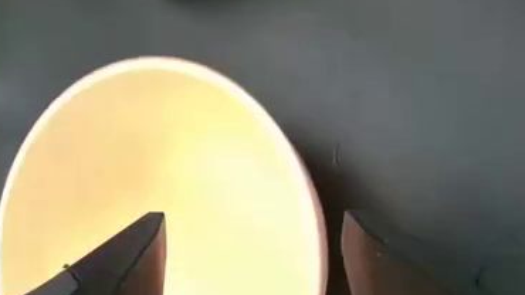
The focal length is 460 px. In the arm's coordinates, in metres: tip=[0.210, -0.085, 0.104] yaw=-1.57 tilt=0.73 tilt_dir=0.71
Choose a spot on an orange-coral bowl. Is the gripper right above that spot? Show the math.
Orange-coral bowl: pixel (180, 220)
Where the gripper would land: (312, 230)
Gap right in the image ≈ -0.085 m
Gap up in the image ≈ 0.005 m
Image right, in the arm's axes = (cos(yaw), sin(yaw)) = (cos(-1.57), sin(-1.57)) = (0.001, -1.000)
Image up, in the arm's axes = (-sin(yaw), cos(yaw)) = (1.000, 0.001)
Move = gap right × image right + gap up × image up = -0.085 × (0.001, -1.000) + 0.005 × (1.000, 0.001) = (0.005, 0.085) m
Target = tip + move = (0.210, -0.085) + (0.005, 0.085) = (0.215, 0.000) m
Distance to move = √(0.005² + 0.085²) = 0.085 m
Lined up (within 0.02 m)? 0.085 ≥ 0.02, so no
